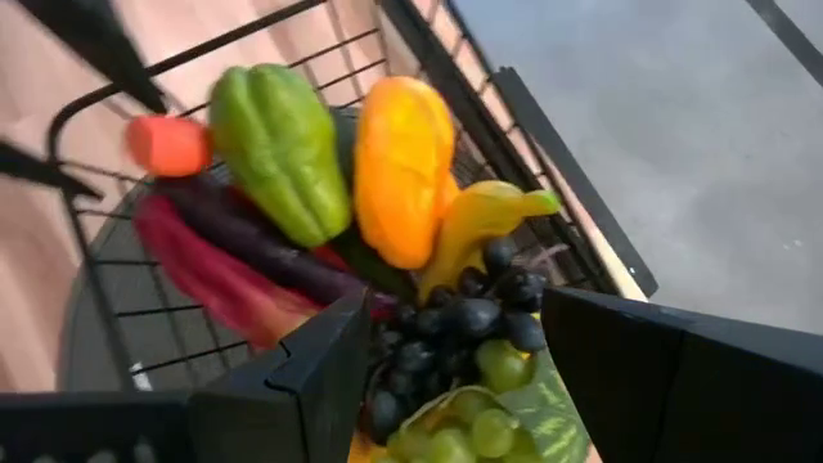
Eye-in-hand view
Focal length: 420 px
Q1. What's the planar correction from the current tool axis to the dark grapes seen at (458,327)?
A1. 0.8 centimeters to the right; 6.1 centimeters down

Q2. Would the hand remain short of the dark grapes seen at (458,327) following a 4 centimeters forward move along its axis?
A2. yes

